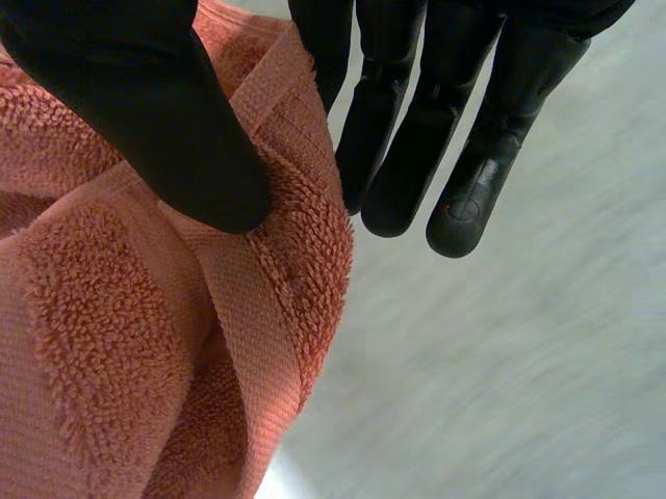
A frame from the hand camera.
Depth estimate for pixel (x=663, y=374), please. Use meters. Just the number.
Answer: 0.453
From the camera, how far is pixel (x=595, y=142)? Use meters. Just the number.
Answer: 0.470
Find the distance between pixel (x=347, y=385) and the camera. Use meters. Just the number.
Answer: 0.536
From this vantage point, how far off is pixel (x=425, y=242)? Use meters. Just the number.
Answer: 0.515
How far is pixel (x=590, y=174) away from pixel (x=389, y=443)? Use meters. Just the number.
Answer: 0.408
